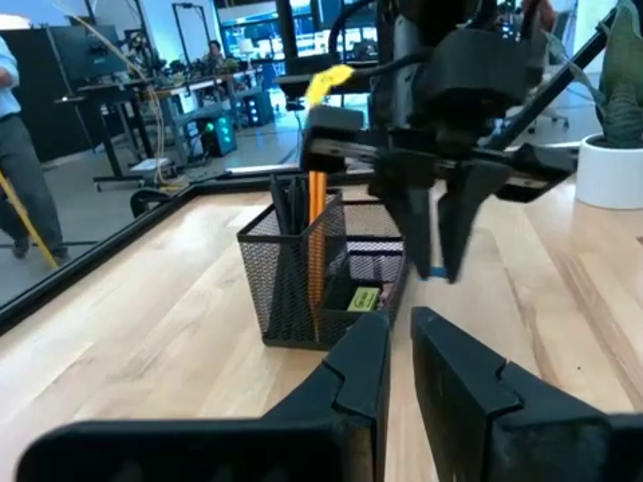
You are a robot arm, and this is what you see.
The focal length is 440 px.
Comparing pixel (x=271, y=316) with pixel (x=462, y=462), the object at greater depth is pixel (x=271, y=316).
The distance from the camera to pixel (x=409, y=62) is 28 centimetres.
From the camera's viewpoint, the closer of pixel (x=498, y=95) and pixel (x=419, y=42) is pixel (x=498, y=95).
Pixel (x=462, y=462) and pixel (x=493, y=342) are 28 centimetres apart.
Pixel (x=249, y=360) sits 36 centimetres from the camera.
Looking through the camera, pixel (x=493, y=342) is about 33 centimetres away.
